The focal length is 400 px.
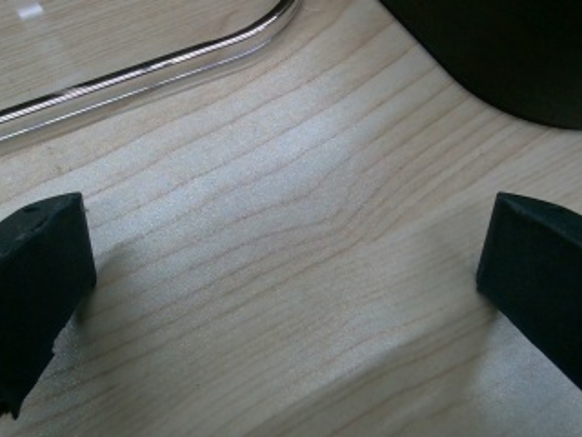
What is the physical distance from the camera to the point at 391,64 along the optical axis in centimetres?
13.0

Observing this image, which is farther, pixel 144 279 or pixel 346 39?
pixel 346 39

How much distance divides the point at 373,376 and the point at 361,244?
0.105ft

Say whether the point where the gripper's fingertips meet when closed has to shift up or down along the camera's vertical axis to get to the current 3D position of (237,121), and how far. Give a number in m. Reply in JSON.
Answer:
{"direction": "up", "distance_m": 0.031}

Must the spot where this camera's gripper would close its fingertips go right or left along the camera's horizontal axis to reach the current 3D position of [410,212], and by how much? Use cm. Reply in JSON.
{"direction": "right", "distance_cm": 3.2}

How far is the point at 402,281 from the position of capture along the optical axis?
0.338 feet

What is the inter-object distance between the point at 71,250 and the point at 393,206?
0.080 meters

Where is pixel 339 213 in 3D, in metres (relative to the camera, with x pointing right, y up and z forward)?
(0.013, 0.001, 0.108)

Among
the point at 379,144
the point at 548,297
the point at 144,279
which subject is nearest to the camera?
the point at 548,297

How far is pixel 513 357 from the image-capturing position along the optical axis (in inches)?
3.90

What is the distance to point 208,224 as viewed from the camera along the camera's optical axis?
10.3 centimetres

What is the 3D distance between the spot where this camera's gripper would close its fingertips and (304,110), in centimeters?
3.6

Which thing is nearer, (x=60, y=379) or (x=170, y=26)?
(x=60, y=379)

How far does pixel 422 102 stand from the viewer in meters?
0.125

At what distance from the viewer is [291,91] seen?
4.80 inches

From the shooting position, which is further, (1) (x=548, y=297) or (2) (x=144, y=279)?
(2) (x=144, y=279)

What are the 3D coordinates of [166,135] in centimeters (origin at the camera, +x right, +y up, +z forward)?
(-3.6, 2.4, 11.2)

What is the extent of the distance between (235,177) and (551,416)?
0.095 meters

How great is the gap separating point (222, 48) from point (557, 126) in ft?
0.339

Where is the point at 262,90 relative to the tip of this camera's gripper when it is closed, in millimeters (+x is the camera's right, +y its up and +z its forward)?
(-9, 42, 9)

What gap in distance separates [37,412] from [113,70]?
0.095 metres

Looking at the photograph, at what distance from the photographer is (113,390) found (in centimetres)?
8.6

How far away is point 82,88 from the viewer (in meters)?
0.106

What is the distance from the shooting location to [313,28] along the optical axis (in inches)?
5.21

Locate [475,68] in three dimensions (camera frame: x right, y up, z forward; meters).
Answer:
(0.054, 0.045, 0.121)

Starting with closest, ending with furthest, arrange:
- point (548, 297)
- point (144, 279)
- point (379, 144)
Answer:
1. point (548, 297)
2. point (144, 279)
3. point (379, 144)
